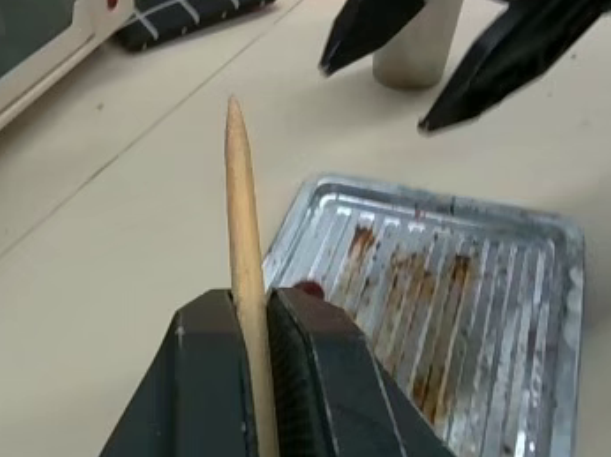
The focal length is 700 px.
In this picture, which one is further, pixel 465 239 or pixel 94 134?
pixel 94 134

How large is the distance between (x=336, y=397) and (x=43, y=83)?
0.403m

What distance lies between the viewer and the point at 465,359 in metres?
0.295

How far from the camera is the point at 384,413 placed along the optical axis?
70mm

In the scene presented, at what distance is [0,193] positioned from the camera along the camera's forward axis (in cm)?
39.3

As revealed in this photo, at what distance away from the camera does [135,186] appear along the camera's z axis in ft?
1.302

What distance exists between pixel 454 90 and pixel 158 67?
0.312 metres

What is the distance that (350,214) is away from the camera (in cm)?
36.8

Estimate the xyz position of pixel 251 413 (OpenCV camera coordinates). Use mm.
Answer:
(-5, 18, 68)

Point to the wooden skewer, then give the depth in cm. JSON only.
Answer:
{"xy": [246, 258], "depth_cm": 10.3}

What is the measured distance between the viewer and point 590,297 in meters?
0.330

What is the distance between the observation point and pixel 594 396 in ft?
0.937

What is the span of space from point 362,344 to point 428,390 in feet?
0.699

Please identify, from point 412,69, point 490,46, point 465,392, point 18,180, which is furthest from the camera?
point 412,69

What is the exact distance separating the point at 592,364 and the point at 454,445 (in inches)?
3.02

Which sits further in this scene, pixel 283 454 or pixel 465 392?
pixel 465 392

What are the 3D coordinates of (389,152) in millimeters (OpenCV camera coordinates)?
(47, -44, 419)

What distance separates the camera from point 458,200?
37.2cm
